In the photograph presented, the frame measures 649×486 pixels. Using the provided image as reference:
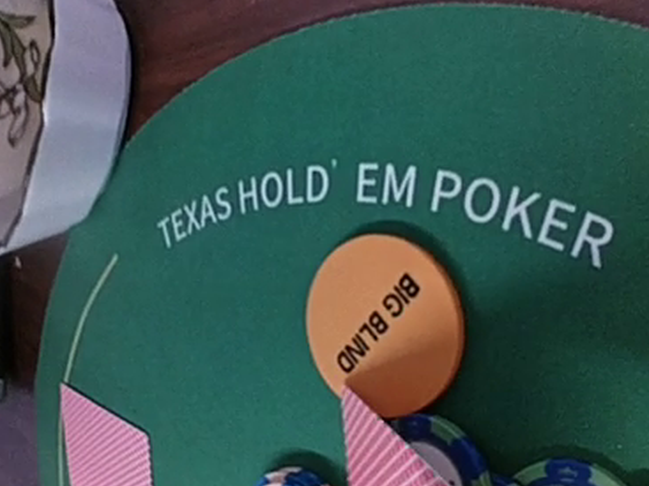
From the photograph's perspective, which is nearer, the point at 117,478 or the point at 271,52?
the point at 271,52

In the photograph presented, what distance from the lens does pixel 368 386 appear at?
0.16 metres

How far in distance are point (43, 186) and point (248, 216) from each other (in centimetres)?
9.1

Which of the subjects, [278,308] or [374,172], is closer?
[374,172]

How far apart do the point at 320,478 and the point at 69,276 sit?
0.18 metres

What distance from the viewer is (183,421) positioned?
0.22 metres

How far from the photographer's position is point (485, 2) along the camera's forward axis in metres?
0.14

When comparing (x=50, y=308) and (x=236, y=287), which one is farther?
(x=50, y=308)

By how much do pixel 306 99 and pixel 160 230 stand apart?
0.09 meters

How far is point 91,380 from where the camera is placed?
27.2 centimetres

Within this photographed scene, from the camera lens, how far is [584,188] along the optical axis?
12.2cm

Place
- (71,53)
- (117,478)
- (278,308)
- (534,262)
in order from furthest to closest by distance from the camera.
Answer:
1. (117,478)
2. (71,53)
3. (278,308)
4. (534,262)

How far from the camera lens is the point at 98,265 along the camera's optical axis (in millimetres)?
261

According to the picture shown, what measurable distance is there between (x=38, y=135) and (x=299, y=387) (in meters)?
0.13

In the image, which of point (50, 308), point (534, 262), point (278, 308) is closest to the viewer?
point (534, 262)

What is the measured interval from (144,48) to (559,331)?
0.658ft

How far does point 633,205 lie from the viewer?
0.12 metres

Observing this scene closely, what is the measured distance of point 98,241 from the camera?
26.1cm

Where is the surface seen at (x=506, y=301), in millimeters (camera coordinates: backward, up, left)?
(-135, -13, -42)

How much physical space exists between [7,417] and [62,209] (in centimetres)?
22.2

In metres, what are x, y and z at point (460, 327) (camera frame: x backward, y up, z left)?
(-0.140, -0.020, -0.032)

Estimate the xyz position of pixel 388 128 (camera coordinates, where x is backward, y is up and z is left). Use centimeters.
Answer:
(-15.7, 3.0, -1.7)

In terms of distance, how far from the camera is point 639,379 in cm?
11.4
